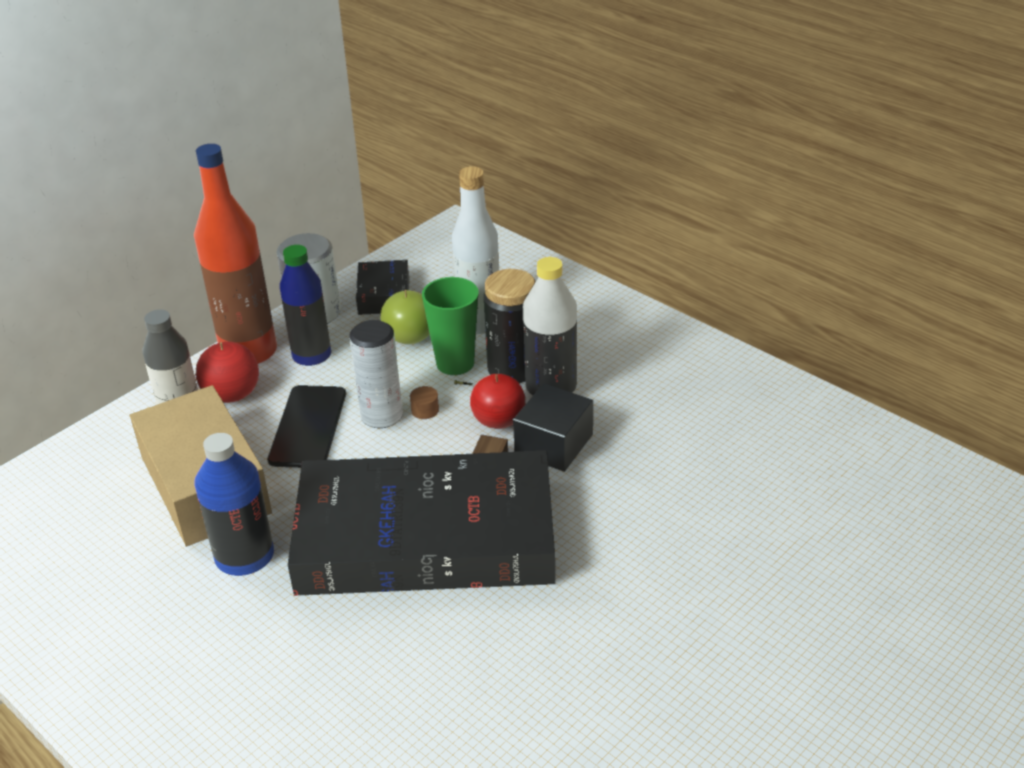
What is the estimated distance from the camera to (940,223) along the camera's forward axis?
305.8cm

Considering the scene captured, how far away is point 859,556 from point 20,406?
118.0 cm

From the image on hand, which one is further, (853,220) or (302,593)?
(853,220)

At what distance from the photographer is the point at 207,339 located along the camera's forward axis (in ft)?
6.742

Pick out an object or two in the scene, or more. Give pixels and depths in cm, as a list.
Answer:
- cylinder [424, 402]: 158.5 cm
- cup [452, 322]: 159.9 cm

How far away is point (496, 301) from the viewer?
1566 mm

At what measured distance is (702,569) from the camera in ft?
4.568

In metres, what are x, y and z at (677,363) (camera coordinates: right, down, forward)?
(0.215, -0.027, 1.669)

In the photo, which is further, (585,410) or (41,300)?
(41,300)

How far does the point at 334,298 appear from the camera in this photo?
5.720ft

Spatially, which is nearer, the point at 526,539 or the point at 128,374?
the point at 526,539

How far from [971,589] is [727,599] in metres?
0.259

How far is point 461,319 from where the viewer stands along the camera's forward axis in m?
1.599

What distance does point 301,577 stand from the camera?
136.1 centimetres

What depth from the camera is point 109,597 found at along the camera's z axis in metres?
1.386

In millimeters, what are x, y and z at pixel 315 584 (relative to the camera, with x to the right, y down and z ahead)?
(-210, 214, 1369)

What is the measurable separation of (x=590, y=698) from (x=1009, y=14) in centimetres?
338.3

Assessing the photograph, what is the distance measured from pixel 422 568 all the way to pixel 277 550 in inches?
7.21
